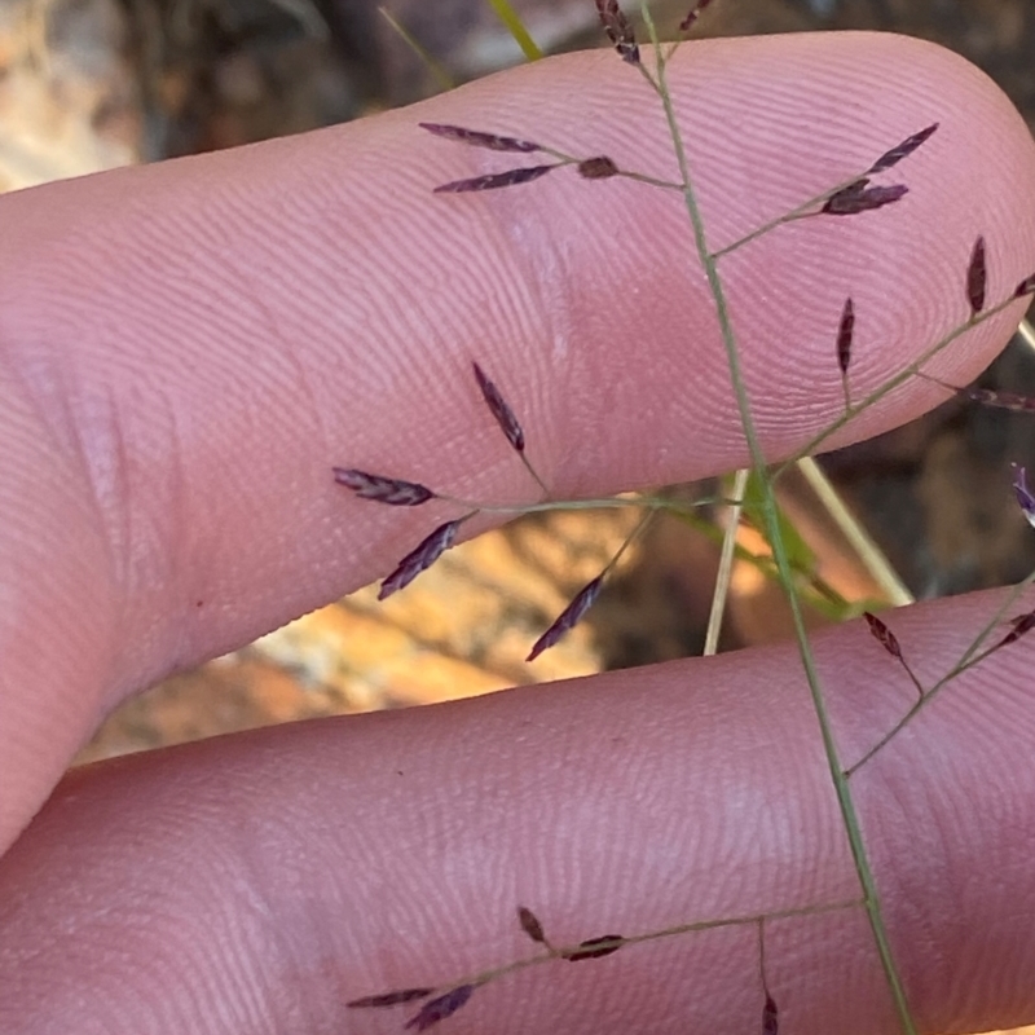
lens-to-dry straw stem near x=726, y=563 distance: 9.6 cm
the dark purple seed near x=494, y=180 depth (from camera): 7.2 cm
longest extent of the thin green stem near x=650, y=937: 1.5 cm
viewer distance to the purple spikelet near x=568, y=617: 7.1 cm
